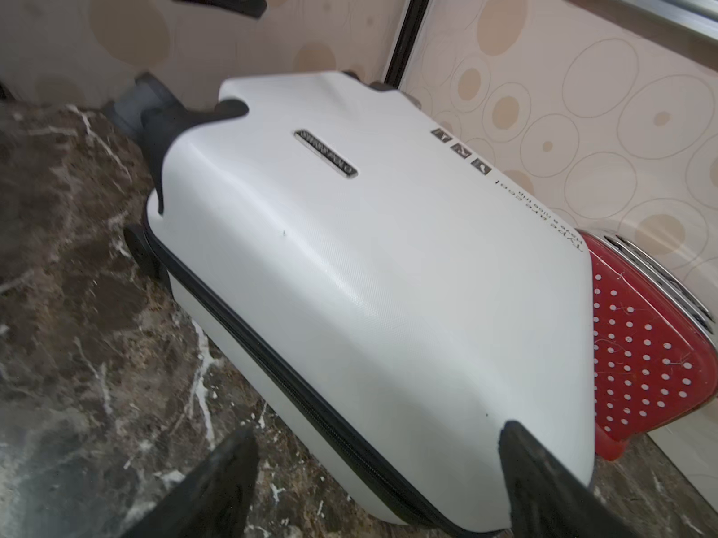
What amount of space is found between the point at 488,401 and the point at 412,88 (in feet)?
2.623

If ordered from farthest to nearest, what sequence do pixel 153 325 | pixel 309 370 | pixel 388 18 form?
pixel 388 18
pixel 153 325
pixel 309 370

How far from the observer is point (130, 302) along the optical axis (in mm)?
337

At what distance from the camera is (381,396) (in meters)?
0.176

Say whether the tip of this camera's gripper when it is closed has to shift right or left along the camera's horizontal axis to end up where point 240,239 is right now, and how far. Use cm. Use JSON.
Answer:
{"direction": "left", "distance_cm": 7.8}

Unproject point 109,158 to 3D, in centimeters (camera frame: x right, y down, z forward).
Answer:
(-35.8, -14.9, 45.7)

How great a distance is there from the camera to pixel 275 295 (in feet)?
0.625

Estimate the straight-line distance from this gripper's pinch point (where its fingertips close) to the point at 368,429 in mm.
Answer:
109

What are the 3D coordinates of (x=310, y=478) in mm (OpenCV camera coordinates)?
(-44, 183, 286)

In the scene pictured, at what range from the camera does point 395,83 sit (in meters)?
0.796

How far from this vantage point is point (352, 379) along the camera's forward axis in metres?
0.184

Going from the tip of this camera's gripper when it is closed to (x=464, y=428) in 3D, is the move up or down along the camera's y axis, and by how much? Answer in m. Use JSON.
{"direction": "down", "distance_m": 0.028}

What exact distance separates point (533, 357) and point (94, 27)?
733 millimetres

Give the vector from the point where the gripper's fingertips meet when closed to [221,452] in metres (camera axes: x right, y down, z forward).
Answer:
(-0.041, -0.007, -0.016)

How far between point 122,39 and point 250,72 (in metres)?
0.208

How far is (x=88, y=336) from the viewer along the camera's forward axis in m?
0.305

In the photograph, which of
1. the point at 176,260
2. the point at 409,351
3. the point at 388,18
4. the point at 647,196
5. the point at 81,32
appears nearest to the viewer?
the point at 409,351

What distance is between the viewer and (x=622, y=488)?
0.378 m

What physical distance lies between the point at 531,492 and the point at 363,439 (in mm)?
143

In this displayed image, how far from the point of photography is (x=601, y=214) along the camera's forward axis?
0.488 m

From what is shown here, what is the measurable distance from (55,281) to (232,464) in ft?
1.218

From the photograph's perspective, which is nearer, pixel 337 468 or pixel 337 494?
pixel 337 468

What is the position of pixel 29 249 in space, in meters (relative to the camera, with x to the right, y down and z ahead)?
(-0.348, -0.020, 0.341)

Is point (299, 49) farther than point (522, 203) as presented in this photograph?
Yes

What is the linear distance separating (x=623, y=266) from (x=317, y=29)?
2.287 ft

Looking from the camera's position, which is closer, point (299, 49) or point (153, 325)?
point (153, 325)

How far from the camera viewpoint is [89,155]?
17.66 inches
